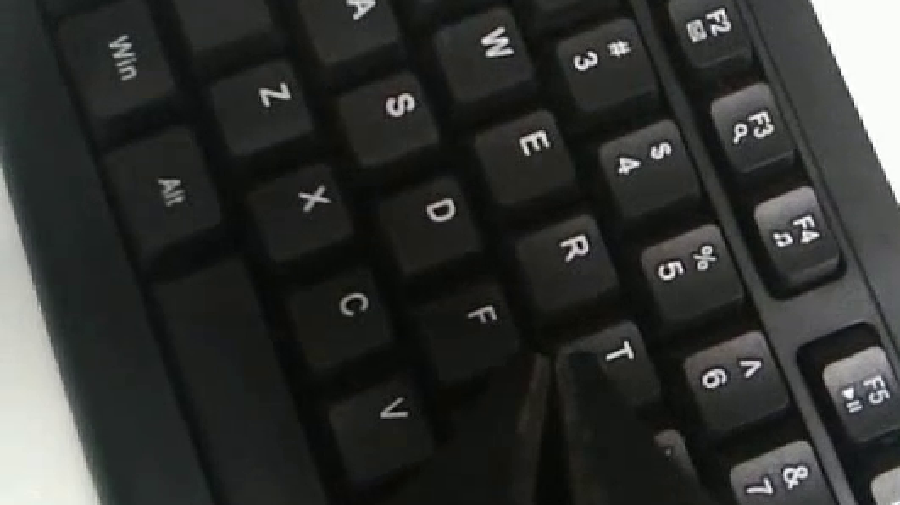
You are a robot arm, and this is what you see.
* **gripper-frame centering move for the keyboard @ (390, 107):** left 26 millimetres, up 43 millimetres
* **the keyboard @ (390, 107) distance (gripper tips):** 63 millimetres
